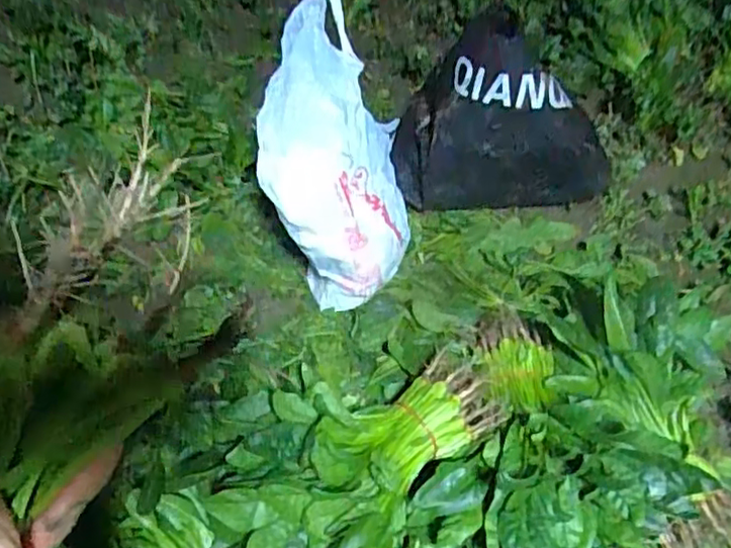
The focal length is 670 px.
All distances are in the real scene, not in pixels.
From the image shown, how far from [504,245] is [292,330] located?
1.111ft

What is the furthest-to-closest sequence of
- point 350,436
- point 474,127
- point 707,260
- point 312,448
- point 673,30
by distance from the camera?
point 673,30 → point 707,260 → point 474,127 → point 350,436 → point 312,448

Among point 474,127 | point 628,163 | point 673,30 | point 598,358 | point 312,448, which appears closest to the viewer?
point 312,448

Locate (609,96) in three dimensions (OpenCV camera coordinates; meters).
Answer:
(0.419, -0.298, 1.212)

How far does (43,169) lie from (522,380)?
2.563 ft

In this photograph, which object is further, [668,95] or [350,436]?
[668,95]

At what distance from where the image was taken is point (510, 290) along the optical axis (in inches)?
36.42

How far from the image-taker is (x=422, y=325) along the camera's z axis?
875 mm

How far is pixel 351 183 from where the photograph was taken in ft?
2.54

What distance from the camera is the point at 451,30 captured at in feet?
4.75

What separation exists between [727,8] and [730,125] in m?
0.24

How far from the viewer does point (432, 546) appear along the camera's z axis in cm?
59.6

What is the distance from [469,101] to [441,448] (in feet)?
1.48

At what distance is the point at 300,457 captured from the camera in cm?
57.2

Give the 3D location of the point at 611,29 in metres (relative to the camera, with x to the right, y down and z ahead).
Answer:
(0.414, -0.403, 1.200)

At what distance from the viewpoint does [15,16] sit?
1.22 m

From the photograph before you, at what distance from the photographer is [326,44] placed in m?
0.82

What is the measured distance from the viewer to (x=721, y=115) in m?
1.22

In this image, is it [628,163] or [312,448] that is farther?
[628,163]

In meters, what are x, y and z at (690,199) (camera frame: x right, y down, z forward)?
(0.509, -0.111, 1.086)

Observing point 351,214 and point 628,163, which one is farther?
point 628,163

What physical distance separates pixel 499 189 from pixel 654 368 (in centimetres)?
38.3

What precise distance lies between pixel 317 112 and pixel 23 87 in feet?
1.95
